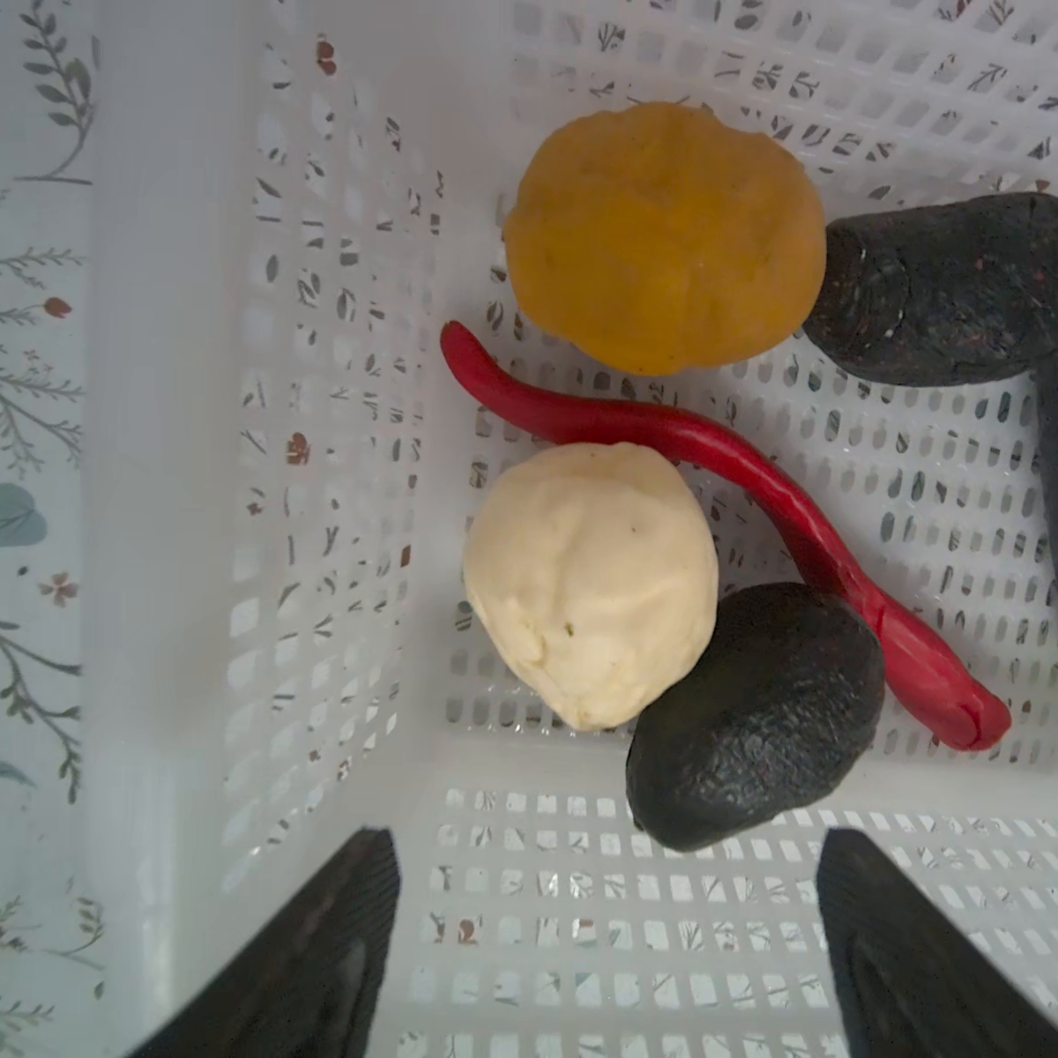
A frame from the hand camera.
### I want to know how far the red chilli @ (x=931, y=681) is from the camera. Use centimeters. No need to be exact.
Somewhere near 21 cm.

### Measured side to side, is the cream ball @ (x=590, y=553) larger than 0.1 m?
No.

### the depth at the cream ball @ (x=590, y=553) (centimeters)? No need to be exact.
Depth: 14 cm.

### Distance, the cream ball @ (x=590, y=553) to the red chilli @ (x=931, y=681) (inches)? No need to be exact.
I get 6 in.

